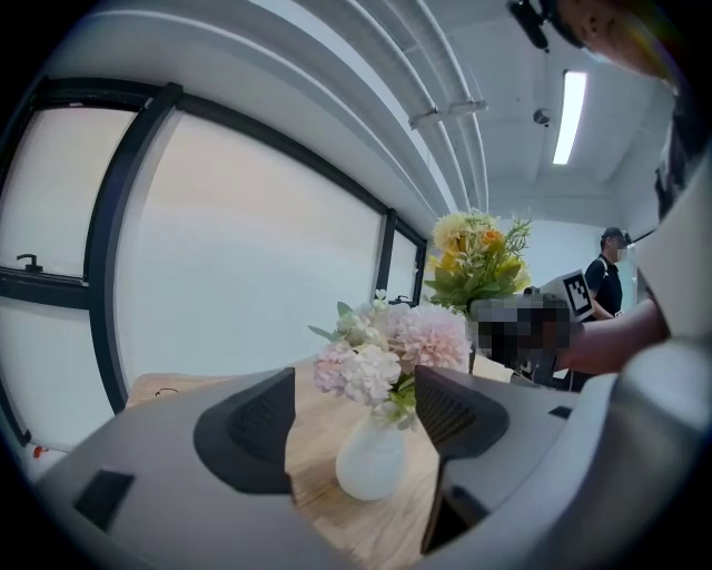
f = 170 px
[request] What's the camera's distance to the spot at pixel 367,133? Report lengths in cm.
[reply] Approximately 73.0 cm.
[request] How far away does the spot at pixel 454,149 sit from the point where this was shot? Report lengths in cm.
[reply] Approximately 177.1 cm.
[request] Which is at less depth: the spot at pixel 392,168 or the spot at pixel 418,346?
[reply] The spot at pixel 418,346.
